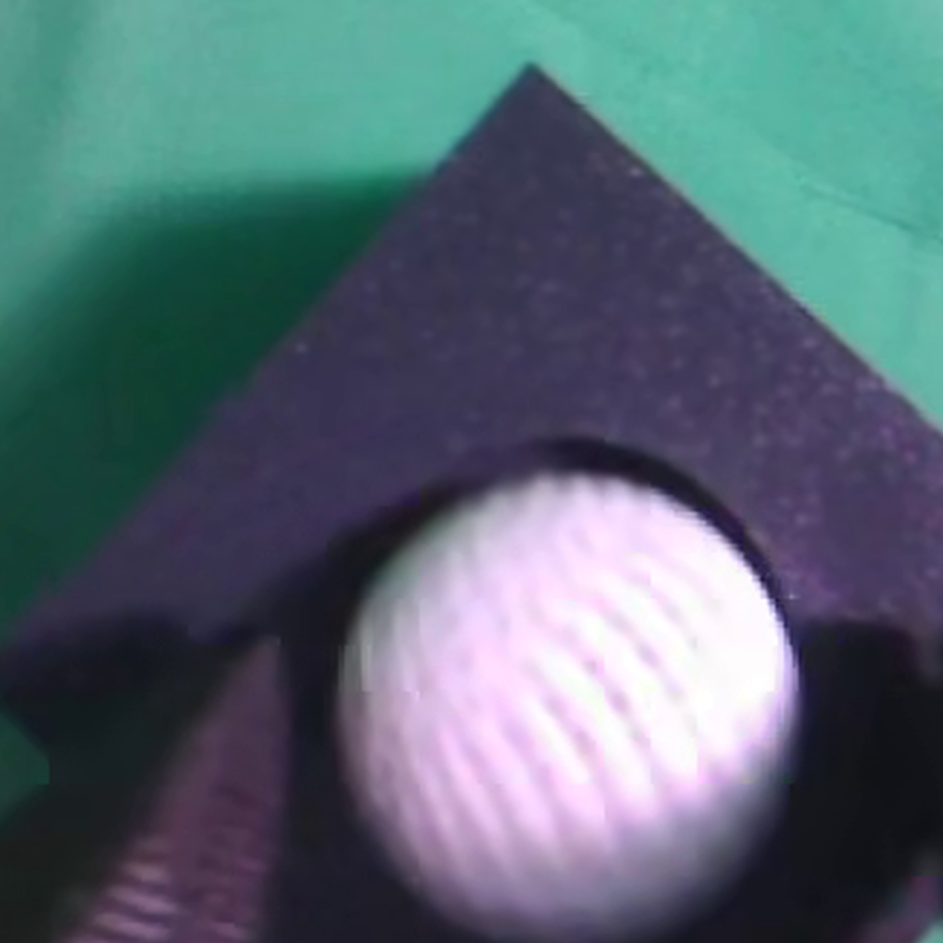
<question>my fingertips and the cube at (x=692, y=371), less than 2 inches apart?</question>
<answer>yes</answer>
